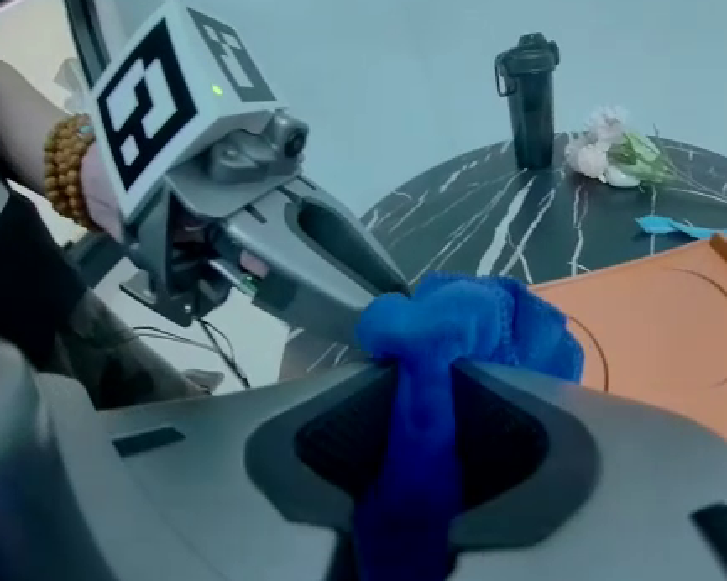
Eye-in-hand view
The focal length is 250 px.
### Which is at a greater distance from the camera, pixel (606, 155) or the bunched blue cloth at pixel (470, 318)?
Pixel (606, 155), I'd say.

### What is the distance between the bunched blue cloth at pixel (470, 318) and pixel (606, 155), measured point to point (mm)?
Around 349 mm, point to point.

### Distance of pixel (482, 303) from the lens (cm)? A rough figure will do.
It's 11 cm away.

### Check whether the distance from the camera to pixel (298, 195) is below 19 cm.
yep

